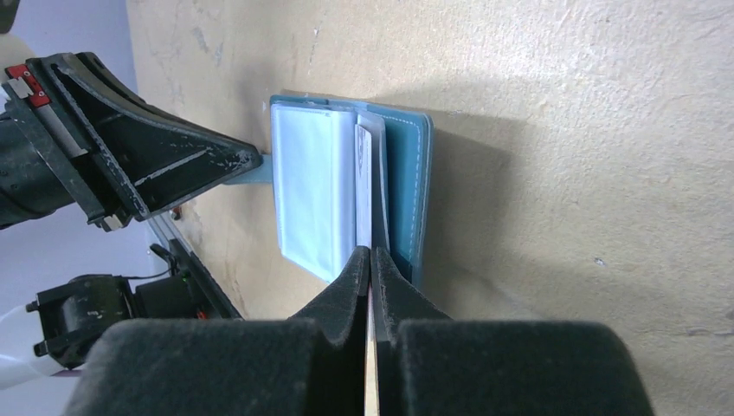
Looking through the camera, pixel x=473, y=74 is about 13.5 cm away.
Looking through the camera, pixel x=446, y=63 is about 14.3 cm away.
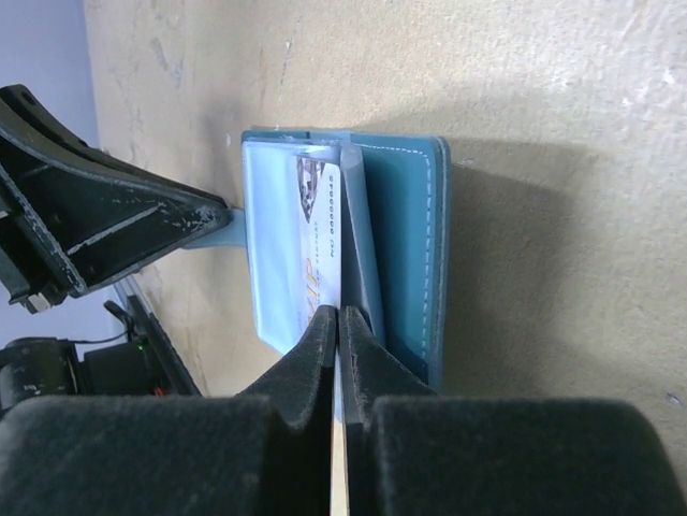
Looking through the camera, pixel x=465, y=202 is about 12.7 cm away.
Looking through the camera, pixel x=393, y=22 is about 13.8 cm away.
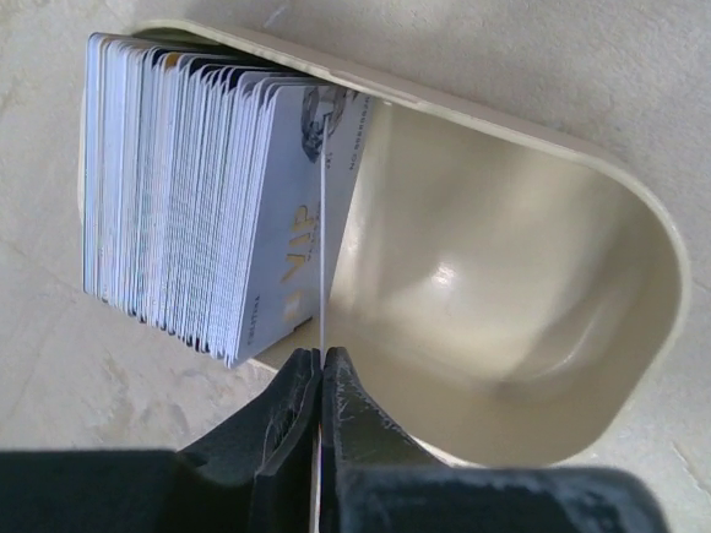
Looking through the camera, pixel x=591, y=22 is about 15.2 cm away.
Looking through the camera, pixel x=466, y=200 is about 18.0 cm away.
